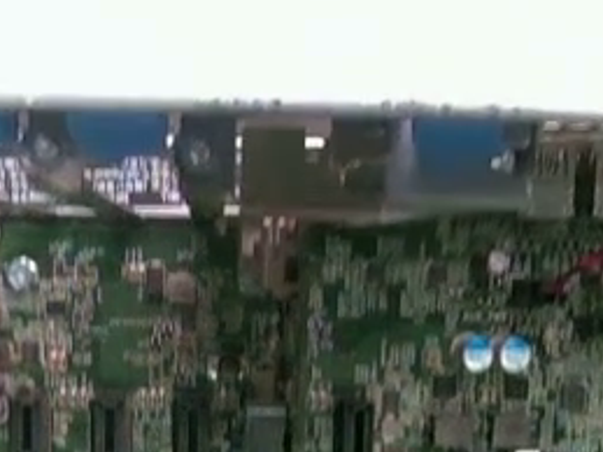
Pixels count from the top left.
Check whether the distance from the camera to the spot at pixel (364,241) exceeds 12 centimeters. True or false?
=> True.
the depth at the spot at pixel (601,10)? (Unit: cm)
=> Roughly 8.7 centimeters.
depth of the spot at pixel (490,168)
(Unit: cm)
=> Roughly 12.7 centimeters.
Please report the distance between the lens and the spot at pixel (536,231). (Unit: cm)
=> Roughly 23.9 centimeters.
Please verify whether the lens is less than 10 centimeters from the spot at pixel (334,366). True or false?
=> False.
